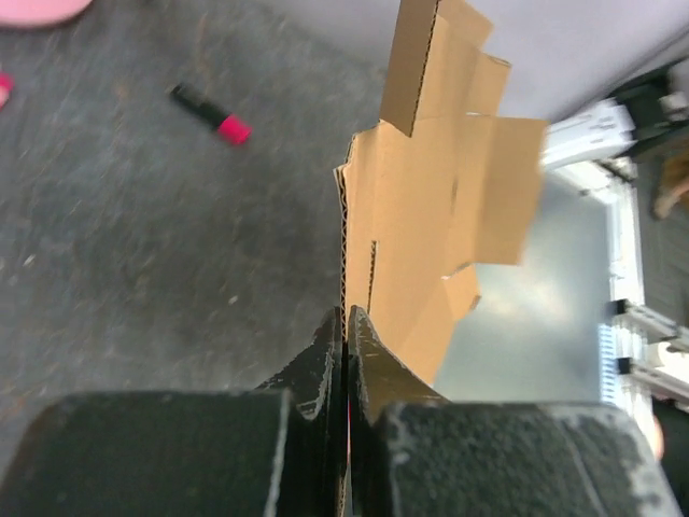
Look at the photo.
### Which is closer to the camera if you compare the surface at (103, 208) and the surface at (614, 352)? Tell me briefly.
Closer: the surface at (103, 208)

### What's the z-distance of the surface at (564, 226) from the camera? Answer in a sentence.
The surface at (564, 226) sits about 80.6cm away.

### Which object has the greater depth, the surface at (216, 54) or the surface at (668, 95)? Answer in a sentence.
It would be the surface at (216, 54).

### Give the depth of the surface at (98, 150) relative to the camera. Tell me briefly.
47.6cm, roughly.

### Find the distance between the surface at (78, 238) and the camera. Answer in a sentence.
It's 44.0cm away.

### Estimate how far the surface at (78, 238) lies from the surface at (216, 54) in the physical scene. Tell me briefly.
Approximately 31.8cm.

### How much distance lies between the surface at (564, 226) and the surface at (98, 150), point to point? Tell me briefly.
Estimated: 77.5cm.

